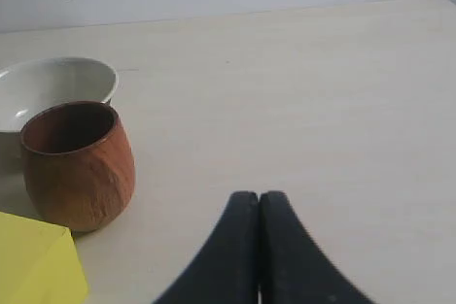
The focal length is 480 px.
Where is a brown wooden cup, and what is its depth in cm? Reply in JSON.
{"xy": [77, 155], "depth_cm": 31.1}
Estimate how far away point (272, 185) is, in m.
0.39
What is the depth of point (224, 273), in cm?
7.9
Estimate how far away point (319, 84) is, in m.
0.53
